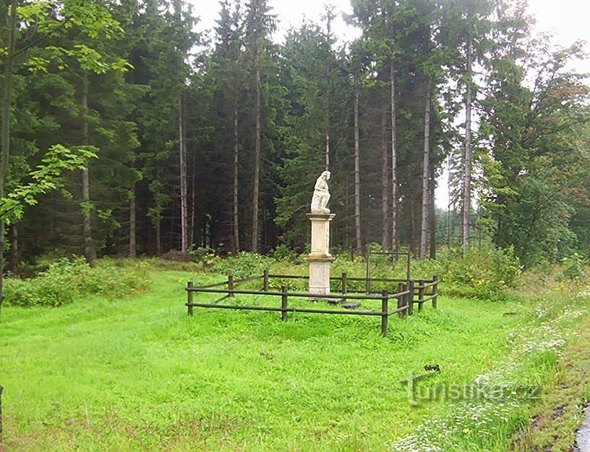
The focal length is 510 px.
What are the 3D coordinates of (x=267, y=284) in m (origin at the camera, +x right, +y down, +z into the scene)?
(-0.88, 1.84, 16.25)

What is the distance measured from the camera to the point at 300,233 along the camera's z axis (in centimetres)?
3161

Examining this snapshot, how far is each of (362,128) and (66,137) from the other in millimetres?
16229

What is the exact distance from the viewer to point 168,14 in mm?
31250

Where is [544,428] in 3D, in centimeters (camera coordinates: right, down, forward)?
(235, 191, 486)

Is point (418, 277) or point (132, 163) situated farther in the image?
point (132, 163)

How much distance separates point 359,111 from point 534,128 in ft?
32.2

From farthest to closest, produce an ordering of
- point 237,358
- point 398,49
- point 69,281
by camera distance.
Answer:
point 398,49, point 69,281, point 237,358

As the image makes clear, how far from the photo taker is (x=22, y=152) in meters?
18.1

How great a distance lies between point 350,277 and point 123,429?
12.0 metres

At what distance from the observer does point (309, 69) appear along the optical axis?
3070cm

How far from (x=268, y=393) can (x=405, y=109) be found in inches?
933

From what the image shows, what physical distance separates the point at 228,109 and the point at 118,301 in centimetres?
2050

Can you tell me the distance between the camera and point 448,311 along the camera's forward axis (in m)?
14.7

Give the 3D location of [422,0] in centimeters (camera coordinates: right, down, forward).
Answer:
(649, -1145, 2617)

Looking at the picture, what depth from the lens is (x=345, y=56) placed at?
3016 centimetres

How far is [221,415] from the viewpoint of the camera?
6805 mm

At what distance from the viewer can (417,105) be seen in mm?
28328

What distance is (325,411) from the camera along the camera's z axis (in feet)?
23.1

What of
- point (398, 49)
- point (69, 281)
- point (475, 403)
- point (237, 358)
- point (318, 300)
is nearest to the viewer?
point (475, 403)

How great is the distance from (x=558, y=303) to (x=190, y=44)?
25813 mm

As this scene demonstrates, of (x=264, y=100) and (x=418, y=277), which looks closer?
(x=418, y=277)

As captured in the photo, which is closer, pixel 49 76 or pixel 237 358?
pixel 237 358
